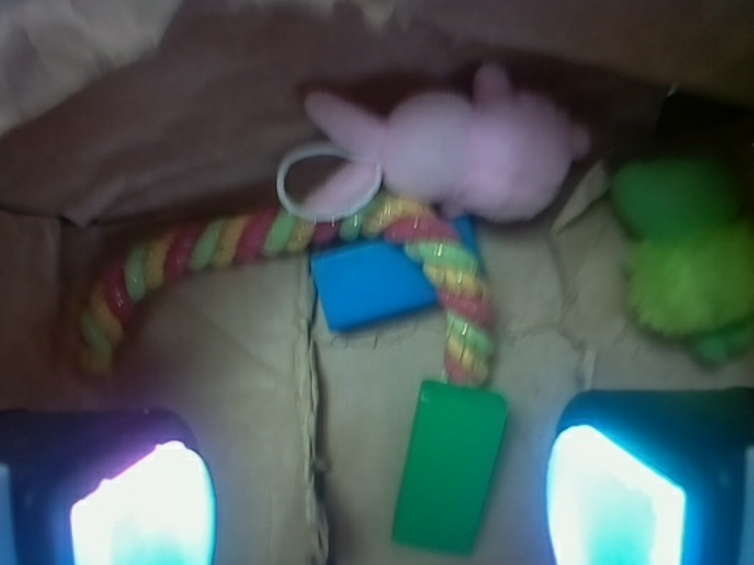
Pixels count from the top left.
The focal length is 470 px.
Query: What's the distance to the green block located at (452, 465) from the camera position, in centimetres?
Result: 16.3 cm
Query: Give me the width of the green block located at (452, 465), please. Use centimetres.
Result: 3.1 cm
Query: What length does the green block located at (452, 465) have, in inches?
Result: 2.4 in
